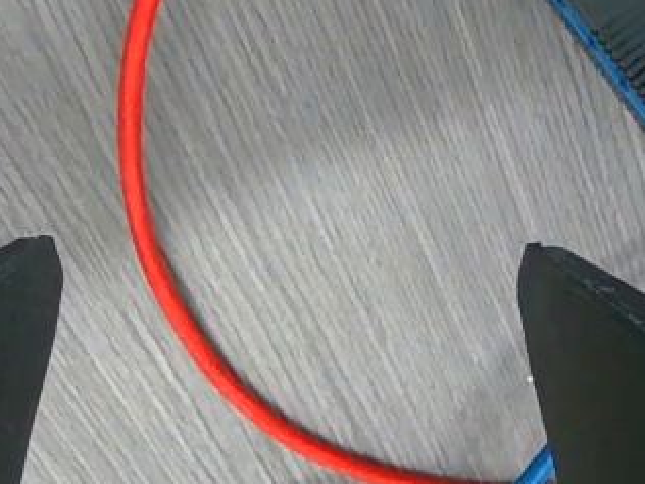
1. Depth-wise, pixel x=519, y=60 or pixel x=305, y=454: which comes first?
Pixel x=519, y=60.
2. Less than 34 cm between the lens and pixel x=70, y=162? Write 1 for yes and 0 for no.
1
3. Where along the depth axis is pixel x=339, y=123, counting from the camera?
About 23.4 cm.
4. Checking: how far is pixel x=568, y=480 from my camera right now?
About 13.2 cm.
